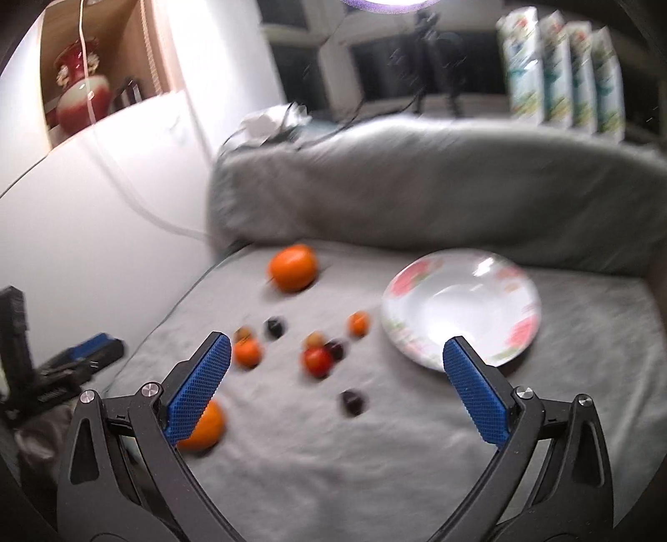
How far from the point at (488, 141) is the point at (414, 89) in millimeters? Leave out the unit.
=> 878
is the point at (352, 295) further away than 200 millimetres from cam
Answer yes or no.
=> Yes
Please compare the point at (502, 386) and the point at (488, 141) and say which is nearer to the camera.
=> point at (502, 386)
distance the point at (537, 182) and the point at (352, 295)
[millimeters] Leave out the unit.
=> 294
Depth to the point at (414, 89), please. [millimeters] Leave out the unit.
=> 867
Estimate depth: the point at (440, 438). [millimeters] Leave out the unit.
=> 169
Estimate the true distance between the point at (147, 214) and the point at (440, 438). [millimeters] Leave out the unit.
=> 542
